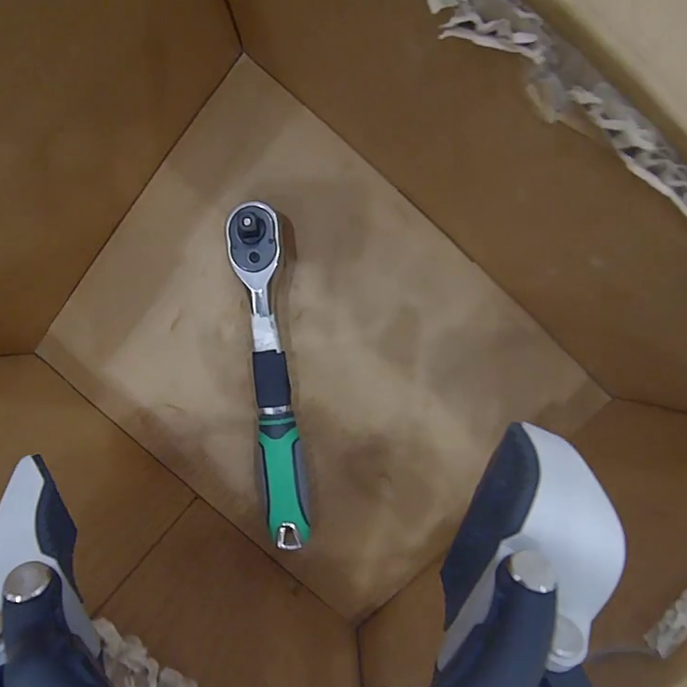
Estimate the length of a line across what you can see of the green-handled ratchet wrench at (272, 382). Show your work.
Real size ≈ 20.8 cm
Endpoints: (249, 202), (295, 549)
Apparent size = √((295 - 249)² + (549 - 202)²) = 350 px
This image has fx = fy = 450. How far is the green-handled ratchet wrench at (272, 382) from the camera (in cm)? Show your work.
Distance from the camera = focal length · real size / apparent size = 450 · 20.8 / 350 = 26.7 cm
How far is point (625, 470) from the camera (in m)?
0.217
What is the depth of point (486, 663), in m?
0.066
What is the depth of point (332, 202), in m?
0.266
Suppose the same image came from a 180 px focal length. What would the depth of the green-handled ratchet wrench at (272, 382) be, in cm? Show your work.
Distance from the camera = focal length · real size / apparent size = 180 · 20.8 / 350 = 10.7 cm
